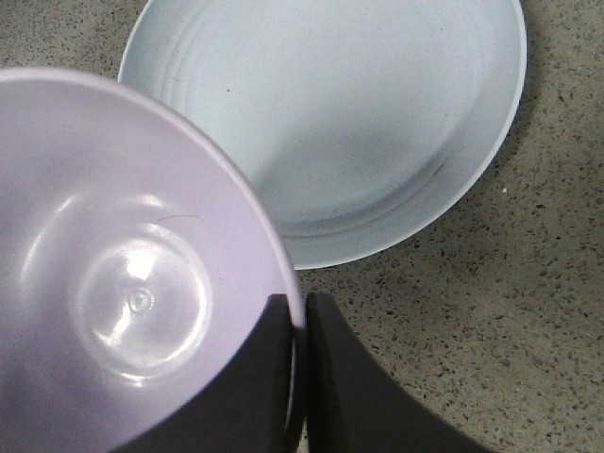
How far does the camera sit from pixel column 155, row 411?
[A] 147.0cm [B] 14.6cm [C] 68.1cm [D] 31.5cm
[B]
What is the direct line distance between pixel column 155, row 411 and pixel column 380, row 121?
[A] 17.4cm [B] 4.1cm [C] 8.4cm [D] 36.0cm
[A]
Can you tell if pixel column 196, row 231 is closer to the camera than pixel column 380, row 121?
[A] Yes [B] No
[A]
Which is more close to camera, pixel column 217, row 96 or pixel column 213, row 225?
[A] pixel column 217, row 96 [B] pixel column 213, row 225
[B]
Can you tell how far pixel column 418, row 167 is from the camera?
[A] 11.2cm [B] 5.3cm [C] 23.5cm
[C]
